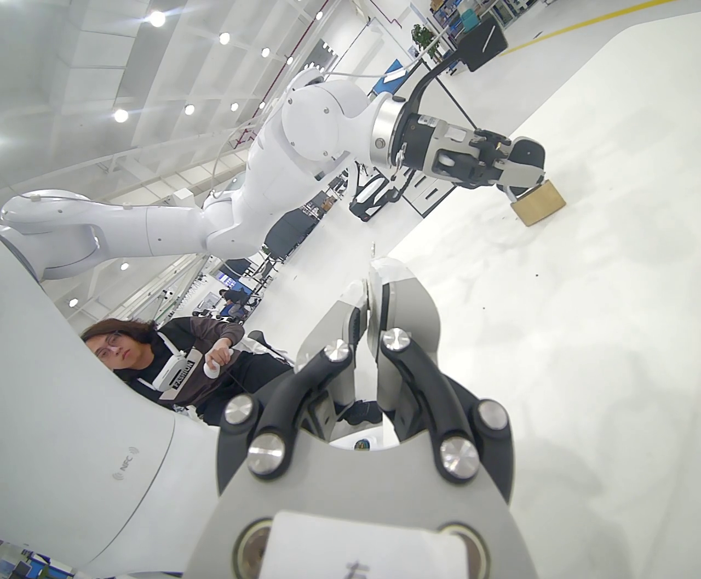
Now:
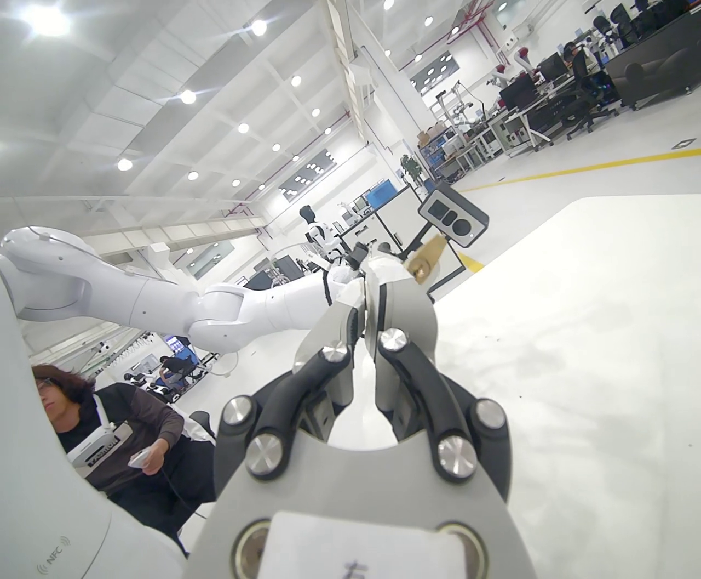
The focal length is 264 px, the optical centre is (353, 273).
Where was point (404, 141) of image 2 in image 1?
[413, 6]
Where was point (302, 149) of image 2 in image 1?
[294, 47]
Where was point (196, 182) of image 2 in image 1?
[195, 116]
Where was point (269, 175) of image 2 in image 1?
[266, 88]
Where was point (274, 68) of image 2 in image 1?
out of view
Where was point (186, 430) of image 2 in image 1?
[248, 347]
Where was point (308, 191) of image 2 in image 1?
hidden
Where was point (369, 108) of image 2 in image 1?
out of view
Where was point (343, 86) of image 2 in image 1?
out of view
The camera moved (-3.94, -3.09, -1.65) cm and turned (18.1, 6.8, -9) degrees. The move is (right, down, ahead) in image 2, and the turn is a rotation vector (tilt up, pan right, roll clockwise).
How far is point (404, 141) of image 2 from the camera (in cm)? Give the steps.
Same point in image 1: (413, 6)
Lens distortion: too large to triangulate
Depth ≈ 585.6 cm
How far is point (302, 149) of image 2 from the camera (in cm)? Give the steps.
Same point in image 1: (294, 47)
Lens distortion: too large to triangulate
Depth ≈ 643.9 cm
